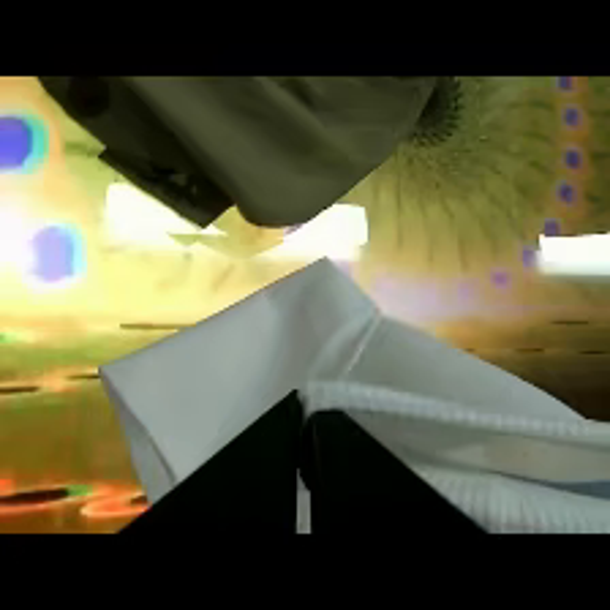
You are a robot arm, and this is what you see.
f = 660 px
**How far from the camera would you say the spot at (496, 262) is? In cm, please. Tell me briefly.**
The estimated depth of the spot at (496, 262) from the camera is 55.9 cm.

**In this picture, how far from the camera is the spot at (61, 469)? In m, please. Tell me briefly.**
Relative to the camera, the spot at (61, 469) sits at a depth of 0.408 m.

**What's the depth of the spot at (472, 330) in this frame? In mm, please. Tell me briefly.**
Measured from the camera, the spot at (472, 330) is 538 mm away.

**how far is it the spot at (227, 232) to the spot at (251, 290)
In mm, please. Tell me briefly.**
Straight-line distance, the spot at (227, 232) to the spot at (251, 290): 45 mm.

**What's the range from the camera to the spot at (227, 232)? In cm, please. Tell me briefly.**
The depth of the spot at (227, 232) is 47.6 cm.

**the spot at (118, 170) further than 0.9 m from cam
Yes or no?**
No

